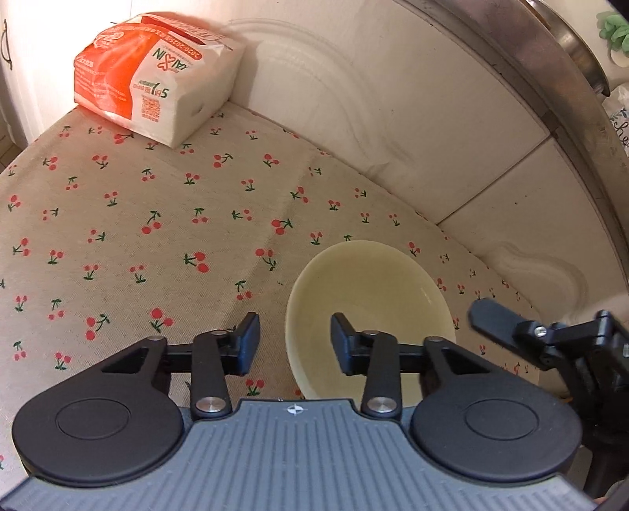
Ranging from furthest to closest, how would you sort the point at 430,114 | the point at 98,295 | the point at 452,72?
the point at 430,114, the point at 452,72, the point at 98,295

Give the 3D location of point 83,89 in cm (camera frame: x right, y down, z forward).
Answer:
(-24.6, -18.2, 21.7)

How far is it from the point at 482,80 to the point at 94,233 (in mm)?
388

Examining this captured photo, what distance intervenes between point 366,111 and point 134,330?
12.27 inches

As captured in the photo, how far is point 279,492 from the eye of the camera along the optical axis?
35mm

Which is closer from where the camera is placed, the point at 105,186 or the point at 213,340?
the point at 213,340

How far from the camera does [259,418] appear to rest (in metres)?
0.056

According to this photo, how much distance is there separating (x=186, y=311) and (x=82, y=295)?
0.294ft

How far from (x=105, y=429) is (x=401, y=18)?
329mm

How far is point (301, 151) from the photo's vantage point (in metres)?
0.345

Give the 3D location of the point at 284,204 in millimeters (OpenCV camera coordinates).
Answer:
(-21, -50, 300)

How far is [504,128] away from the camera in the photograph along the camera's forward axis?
23.9 centimetres

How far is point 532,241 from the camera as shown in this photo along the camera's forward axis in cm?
31.9

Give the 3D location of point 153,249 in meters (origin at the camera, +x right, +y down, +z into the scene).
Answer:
(-0.129, -0.004, 0.227)

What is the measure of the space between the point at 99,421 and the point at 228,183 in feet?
0.882

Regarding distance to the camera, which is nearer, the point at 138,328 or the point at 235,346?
the point at 235,346

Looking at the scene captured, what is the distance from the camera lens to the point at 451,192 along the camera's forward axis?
332 mm

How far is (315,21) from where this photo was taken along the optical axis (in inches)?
9.15

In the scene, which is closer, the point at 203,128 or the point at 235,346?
the point at 235,346

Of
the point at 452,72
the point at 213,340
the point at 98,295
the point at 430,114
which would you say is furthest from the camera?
the point at 430,114

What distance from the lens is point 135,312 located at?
0.198 metres

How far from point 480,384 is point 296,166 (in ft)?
1.008

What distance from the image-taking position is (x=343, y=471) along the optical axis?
0.040 meters
